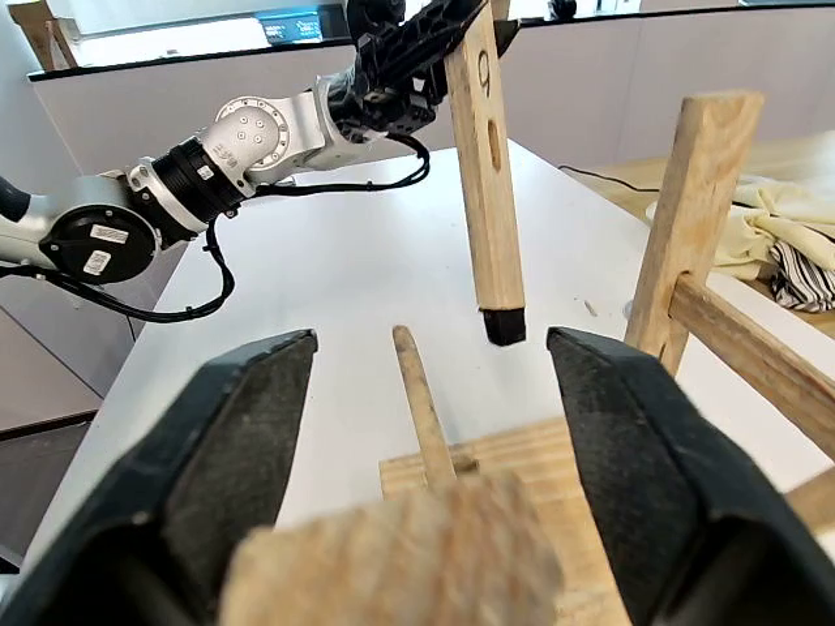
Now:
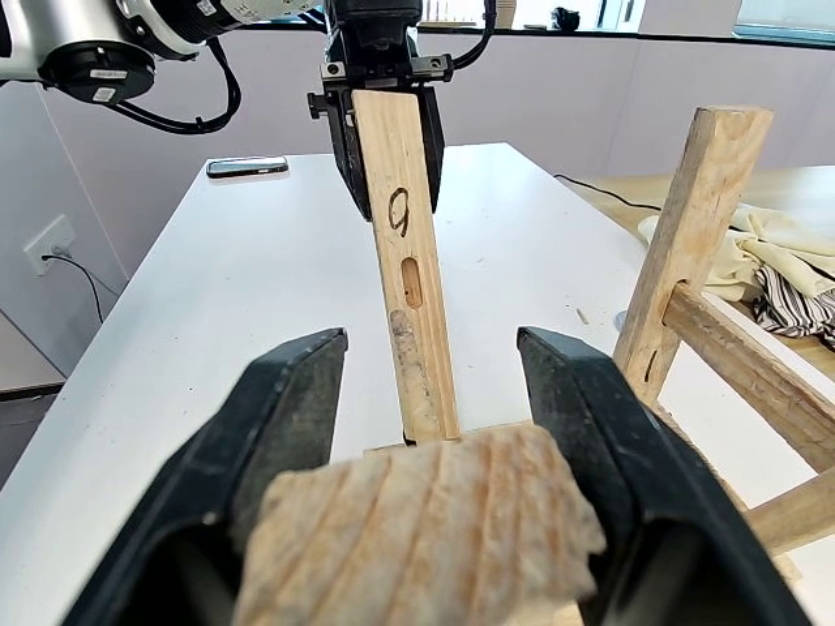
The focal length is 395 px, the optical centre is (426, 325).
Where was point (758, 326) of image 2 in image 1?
[776, 304]
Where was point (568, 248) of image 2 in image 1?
[574, 240]
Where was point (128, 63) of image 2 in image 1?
moved
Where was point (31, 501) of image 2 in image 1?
hidden
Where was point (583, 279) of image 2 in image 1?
[591, 271]
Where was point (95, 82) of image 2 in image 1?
moved
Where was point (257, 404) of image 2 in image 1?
on the gripper
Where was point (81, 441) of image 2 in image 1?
hidden
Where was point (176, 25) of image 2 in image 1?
moved
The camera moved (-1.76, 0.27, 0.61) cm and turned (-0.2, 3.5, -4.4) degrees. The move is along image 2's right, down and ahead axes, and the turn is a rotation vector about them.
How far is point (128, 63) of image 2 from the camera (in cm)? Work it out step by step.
Match in image 1: it moved, so can't triangulate
Depth by eye ≈ 27.5 cm
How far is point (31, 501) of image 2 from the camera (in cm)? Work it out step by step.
Match in image 1: hidden, so can't triangulate
Depth by eye ≈ 27.4 cm
